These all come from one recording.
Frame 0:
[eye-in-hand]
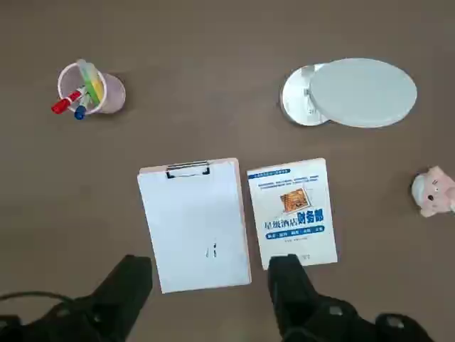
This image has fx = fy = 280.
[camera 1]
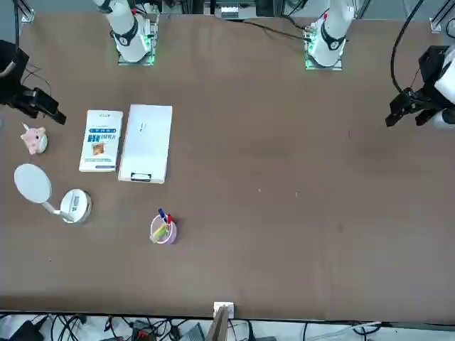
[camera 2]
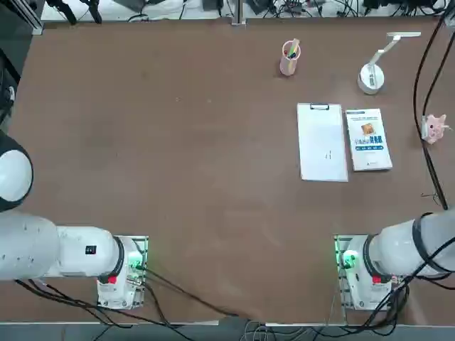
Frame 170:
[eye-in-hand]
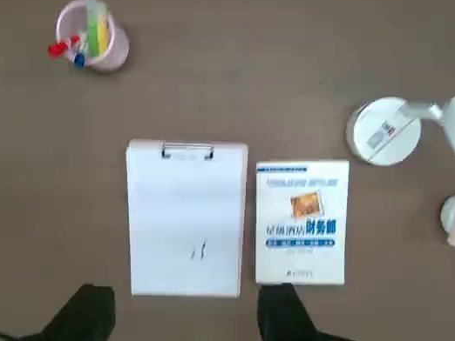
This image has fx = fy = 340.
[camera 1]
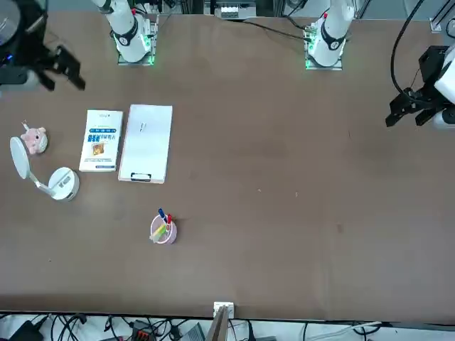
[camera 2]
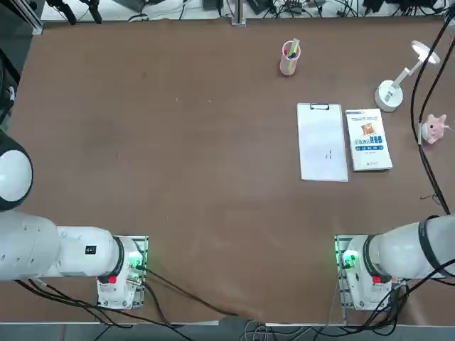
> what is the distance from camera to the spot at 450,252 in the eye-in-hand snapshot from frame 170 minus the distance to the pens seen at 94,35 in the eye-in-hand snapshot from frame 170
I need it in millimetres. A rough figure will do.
151
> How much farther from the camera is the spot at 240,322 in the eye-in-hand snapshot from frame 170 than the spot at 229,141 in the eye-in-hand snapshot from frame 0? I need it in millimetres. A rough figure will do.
91
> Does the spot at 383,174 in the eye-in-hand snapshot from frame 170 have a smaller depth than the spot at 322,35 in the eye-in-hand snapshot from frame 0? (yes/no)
No.
